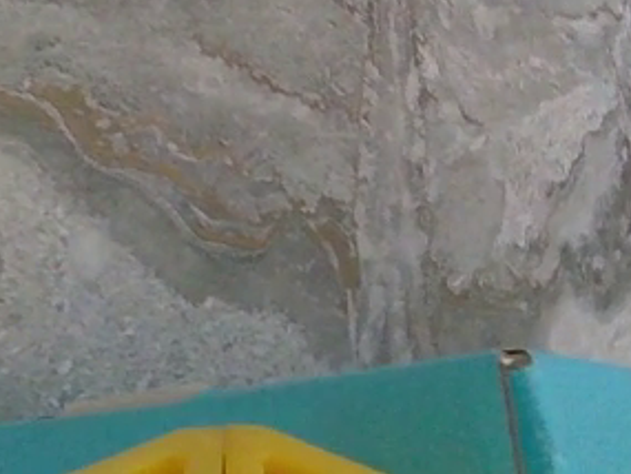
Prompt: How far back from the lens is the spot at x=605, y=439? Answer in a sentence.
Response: It's 9.7 cm away.

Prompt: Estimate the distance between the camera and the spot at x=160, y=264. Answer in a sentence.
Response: I'd say 22.0 cm.

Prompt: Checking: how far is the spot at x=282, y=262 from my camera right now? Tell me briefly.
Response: Around 25.5 cm.

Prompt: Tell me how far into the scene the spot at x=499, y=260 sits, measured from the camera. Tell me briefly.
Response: Estimated at 35.0 cm.

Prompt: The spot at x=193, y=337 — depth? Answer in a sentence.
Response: I'd estimate 22.6 cm.

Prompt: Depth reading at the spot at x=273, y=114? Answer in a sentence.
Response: Its depth is about 25.9 cm.

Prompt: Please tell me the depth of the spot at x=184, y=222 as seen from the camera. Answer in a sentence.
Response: It's roughly 22.8 cm from the lens.

